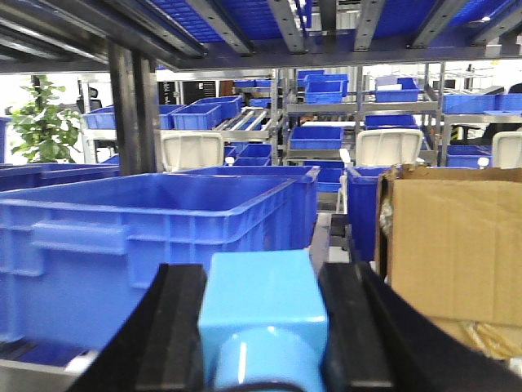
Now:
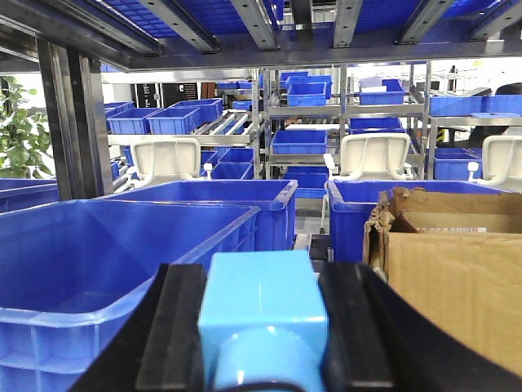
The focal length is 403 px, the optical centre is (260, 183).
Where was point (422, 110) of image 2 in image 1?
[436, 108]
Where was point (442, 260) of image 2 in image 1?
[432, 200]
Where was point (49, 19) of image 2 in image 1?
[123, 28]
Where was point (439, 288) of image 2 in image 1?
[430, 218]
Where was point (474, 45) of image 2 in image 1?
[475, 49]
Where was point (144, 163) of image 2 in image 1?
[171, 156]
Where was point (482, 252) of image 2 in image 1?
[459, 194]
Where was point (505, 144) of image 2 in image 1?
[514, 139]
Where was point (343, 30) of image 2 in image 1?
[363, 37]
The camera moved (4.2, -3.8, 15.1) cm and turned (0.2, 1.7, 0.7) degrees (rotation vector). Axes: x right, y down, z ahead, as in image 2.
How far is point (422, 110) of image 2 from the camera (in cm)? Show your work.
Same point in image 1: (436, 108)
Lens distortion: small
With the camera's turn undone = (436, 108) rotated by (-0.2, -1.7, -0.7) degrees = (421, 108)
Parallax in y = 108 - 110 = -2 px, too small to triangulate
Depth: about 252.2 cm
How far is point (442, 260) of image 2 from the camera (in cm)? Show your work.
Same point in image 1: (432, 200)
Lens distortion: small
With the camera's turn undone = (432, 200) rotated by (-0.2, -1.7, -0.7) degrees = (418, 199)
Parallax in y = 199 - 260 = -61 px
Pixels from centre = 199 - 183 = 16 px
Depth = (focal length * move down - pixels from centre * move ahead) / parallax = (403 * (-3.8) - 16 * 15.1) / (-61) = (-1531.4 - 241.6) / (-61) = -1773 / (-61) = 29.1 cm
